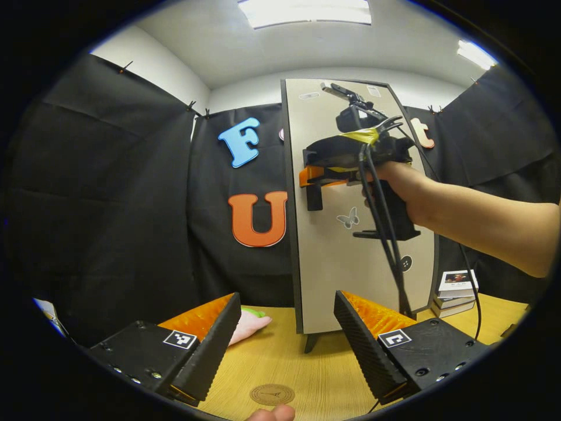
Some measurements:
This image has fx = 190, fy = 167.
depth from camera for the point at <319, 247>
In millimetres, please. Answer in JSON. -> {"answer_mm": 375}
The point at <145, 223> to the point at <379, 97>, how far (millimetres)? Answer in JSON. -> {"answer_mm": 1009}
Estimate depth: the point at <322, 205>. In millimetres, please. Answer in JSON. -> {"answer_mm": 379}
does the point at <403, 209> sit closer to the lens than the point at <409, 104> does
Answer in JSON. -> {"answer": true}
